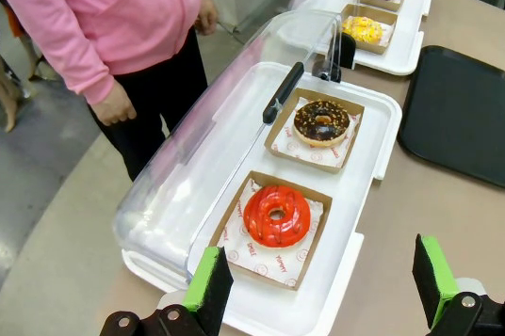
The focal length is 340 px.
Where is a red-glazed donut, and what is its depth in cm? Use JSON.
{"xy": [283, 232], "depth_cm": 44.4}
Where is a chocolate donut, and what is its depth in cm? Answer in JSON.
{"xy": [320, 123], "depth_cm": 56.9}
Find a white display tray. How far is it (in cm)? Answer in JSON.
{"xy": [291, 320], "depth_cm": 40.7}
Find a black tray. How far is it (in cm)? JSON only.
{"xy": [463, 122], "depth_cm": 60.9}
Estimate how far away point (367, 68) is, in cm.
69.2
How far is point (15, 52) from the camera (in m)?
2.027
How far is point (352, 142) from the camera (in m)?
0.553
